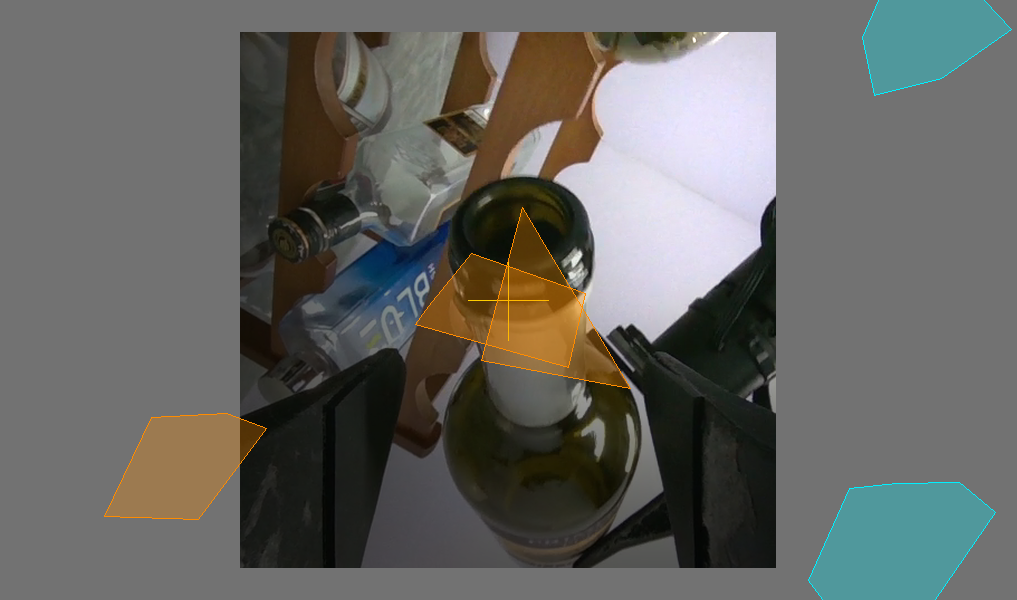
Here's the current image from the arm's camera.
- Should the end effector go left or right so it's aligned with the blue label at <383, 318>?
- left
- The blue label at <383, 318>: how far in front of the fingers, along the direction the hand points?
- 142 millimetres
